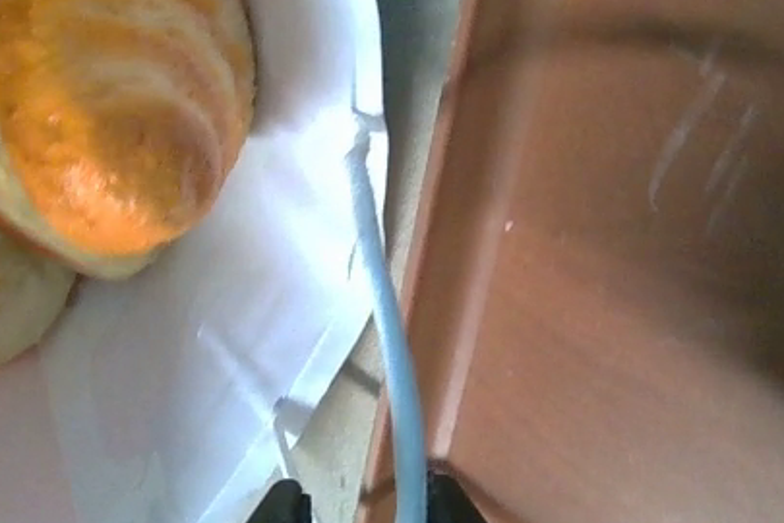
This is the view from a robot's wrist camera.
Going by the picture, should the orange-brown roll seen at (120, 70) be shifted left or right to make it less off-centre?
right

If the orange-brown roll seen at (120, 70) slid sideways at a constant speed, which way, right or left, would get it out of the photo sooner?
left

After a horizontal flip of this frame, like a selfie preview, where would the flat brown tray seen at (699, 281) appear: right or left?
left

